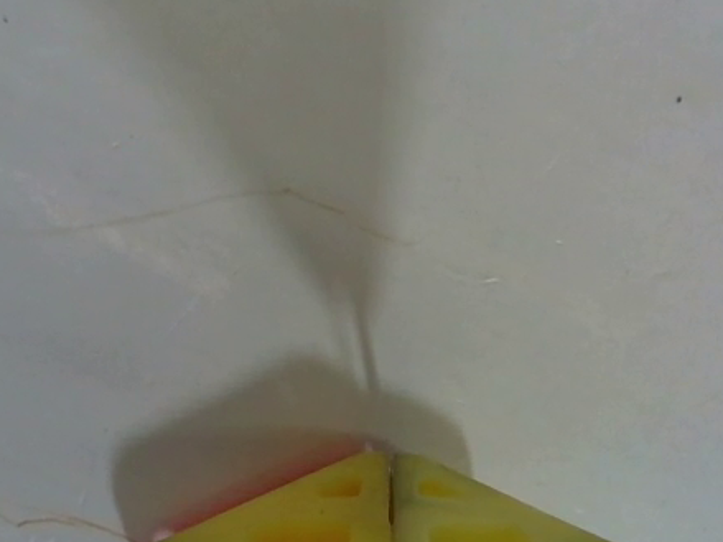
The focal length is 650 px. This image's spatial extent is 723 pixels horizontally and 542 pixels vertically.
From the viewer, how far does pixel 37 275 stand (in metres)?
0.097

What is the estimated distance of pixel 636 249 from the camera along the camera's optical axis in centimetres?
9.1

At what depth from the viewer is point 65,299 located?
0.098 metres

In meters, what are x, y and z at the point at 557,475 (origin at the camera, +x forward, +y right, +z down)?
(0.104, 0.032, 0.033)

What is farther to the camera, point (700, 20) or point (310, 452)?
point (310, 452)

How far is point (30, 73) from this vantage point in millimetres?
88

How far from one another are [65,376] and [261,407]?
0.031m

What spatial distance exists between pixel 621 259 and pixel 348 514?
5.2cm

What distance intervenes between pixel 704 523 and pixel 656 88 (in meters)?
0.071

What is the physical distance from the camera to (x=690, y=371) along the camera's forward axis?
9.7 centimetres

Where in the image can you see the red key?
[234,499]

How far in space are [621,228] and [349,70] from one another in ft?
0.144

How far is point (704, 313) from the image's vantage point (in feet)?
0.308

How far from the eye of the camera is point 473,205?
9.0cm

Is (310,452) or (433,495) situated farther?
(310,452)

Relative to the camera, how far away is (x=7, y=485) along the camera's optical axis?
0.358 ft

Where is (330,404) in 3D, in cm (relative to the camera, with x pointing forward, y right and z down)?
(10.2, -0.5, 2.1)
